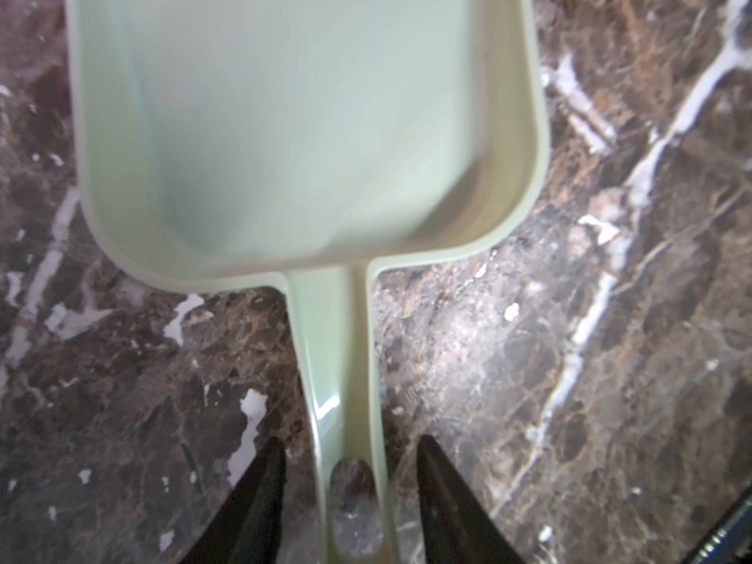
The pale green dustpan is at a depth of 103 millimeters.
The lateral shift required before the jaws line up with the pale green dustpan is 12 millimeters to the left.
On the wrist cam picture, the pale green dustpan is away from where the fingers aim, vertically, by 76 millimeters up.
